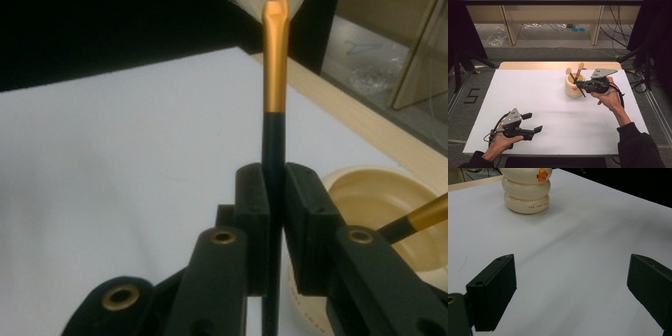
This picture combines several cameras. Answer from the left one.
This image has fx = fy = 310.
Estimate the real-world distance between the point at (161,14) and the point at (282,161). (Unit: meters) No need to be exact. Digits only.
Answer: 0.80
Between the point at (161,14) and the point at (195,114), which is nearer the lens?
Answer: point at (195,114)
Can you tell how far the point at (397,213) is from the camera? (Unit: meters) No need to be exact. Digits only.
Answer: 0.22
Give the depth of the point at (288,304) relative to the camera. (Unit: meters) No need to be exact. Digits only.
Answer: 0.24
